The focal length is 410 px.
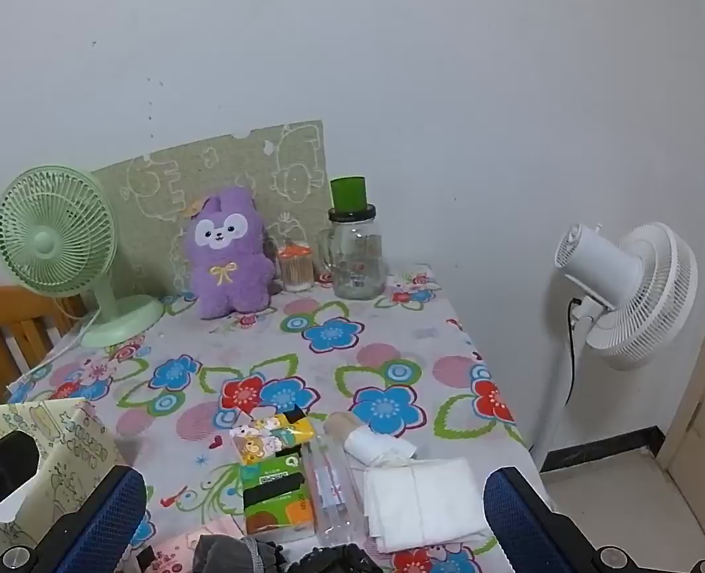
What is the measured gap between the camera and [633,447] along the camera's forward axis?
1.08m

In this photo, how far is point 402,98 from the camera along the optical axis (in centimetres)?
65.7

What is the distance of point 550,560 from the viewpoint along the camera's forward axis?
64 millimetres

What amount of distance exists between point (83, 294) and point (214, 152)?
42.2 cm

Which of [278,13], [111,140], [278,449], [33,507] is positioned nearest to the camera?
[33,507]

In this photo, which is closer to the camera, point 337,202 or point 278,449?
point 278,449

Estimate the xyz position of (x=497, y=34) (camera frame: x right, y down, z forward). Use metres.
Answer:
(0.271, -0.471, 0.611)

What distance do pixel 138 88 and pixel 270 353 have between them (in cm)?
53.9

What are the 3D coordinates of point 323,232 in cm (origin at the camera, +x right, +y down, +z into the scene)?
(-5.1, -9.9, 74.0)

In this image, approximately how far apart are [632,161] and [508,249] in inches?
14.74

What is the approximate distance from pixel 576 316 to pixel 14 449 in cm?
77.6

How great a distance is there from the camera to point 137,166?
658 millimetres

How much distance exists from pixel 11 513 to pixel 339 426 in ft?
1.19

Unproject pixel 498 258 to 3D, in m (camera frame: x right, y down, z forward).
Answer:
(0.293, -0.063, 0.782)

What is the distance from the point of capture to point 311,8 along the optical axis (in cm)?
57.9

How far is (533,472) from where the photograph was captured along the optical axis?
0.995 feet

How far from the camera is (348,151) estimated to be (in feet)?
2.26

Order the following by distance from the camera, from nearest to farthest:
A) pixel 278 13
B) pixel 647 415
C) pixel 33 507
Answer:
pixel 33 507, pixel 278 13, pixel 647 415

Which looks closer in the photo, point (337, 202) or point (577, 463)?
point (337, 202)

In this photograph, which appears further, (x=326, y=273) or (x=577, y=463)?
(x=577, y=463)

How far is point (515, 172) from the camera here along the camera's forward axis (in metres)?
0.72

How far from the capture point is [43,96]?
1.860 feet

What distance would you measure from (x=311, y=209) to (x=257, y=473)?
0.52 metres
